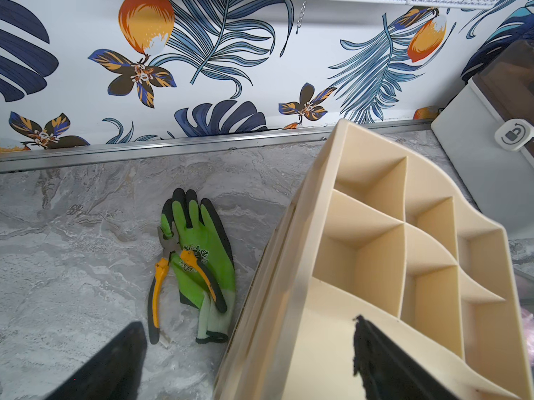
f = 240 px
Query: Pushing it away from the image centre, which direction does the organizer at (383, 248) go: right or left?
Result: Right
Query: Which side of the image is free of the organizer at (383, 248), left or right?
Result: Left
